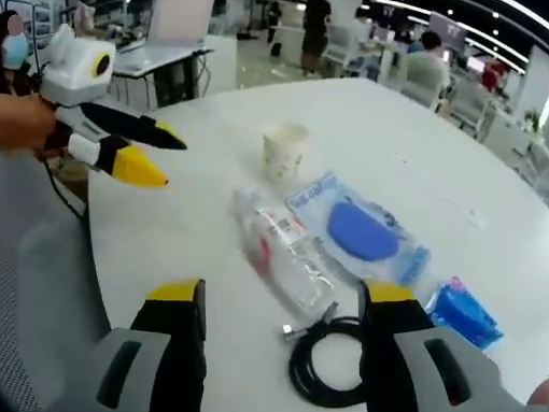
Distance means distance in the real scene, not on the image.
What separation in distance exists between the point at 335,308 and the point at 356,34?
312.8 centimetres

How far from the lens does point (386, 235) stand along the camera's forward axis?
289 millimetres

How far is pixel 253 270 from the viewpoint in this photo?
26.1 centimetres

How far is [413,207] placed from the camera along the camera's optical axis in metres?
0.352

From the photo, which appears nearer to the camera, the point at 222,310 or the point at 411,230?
the point at 222,310

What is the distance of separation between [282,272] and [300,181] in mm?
181

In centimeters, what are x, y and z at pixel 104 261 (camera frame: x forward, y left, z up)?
(23.5, 22.3, -8.1)

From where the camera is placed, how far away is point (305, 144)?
1.051 feet

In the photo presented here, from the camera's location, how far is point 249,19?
13.519 ft

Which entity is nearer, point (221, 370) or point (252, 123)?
point (221, 370)

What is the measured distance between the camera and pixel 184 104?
0.551 metres

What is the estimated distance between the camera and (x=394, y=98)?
0.798m

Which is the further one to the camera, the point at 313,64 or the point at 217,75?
the point at 313,64

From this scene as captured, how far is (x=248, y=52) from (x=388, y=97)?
15.099 ft

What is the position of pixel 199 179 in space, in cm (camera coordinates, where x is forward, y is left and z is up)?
(35.8, 12.2, 4.2)

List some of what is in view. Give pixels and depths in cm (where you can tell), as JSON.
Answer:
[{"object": "laptop", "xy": [183, 15], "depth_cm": 48.4}, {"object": "bottle", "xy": [284, 256], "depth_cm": 22.6}, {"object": "grey mesh chair", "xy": [17, 284]}]

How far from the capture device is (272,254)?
232 millimetres

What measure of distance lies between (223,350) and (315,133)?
1.485 ft
